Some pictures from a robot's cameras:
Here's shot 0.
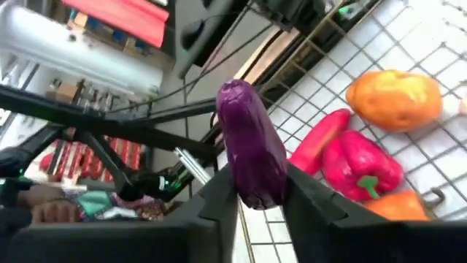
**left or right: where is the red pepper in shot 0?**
right

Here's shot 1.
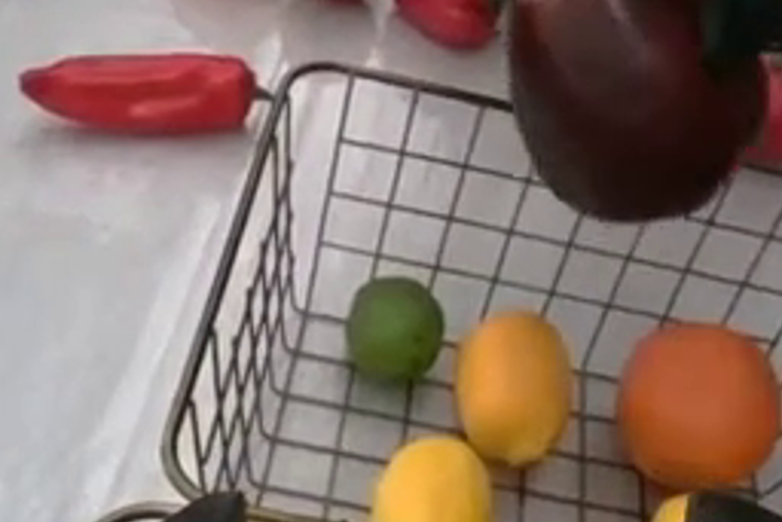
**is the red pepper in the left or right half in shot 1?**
left

